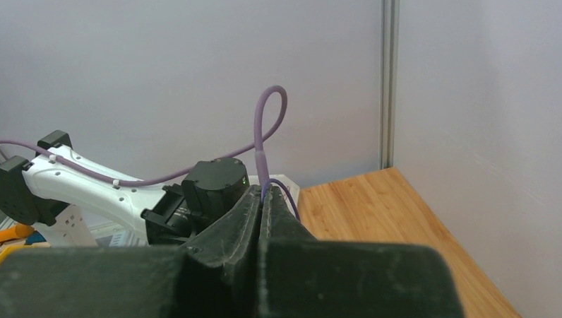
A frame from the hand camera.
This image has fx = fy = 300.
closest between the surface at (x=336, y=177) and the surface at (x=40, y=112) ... The surface at (x=40, y=112).
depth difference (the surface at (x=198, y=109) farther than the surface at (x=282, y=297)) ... 0.751 metres.
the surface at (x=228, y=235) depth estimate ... 0.082 metres.
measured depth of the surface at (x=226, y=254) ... 0.067 metres.
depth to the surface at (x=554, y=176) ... 0.418 metres.
